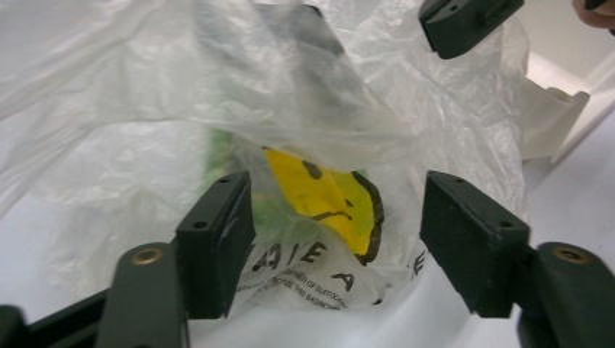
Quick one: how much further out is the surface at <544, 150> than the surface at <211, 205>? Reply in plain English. Roughly 6.8 inches.
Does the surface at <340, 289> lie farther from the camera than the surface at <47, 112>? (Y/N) N
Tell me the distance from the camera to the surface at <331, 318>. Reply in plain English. Looks like 6.7 inches.
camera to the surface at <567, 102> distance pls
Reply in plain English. Approximately 8.6 inches.
